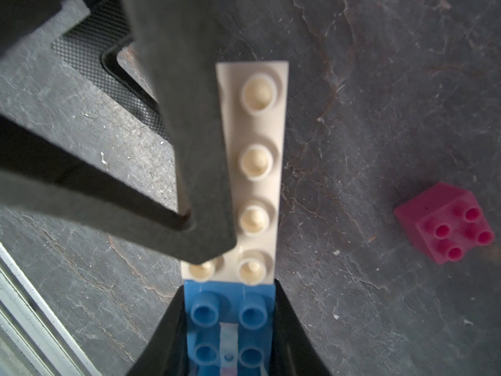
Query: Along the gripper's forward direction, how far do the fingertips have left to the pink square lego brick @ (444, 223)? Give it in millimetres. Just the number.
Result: 33
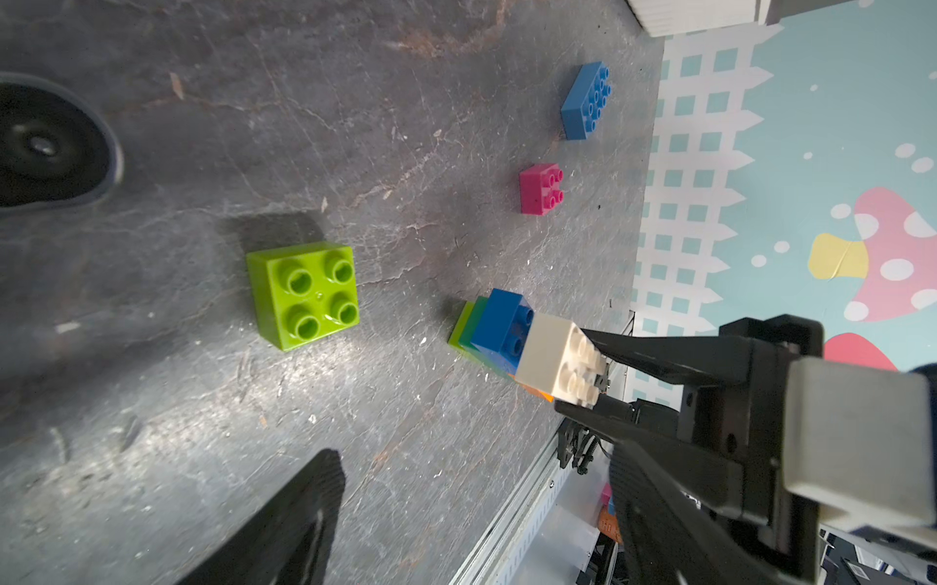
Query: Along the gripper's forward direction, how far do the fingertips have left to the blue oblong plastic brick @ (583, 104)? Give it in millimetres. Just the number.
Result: 265
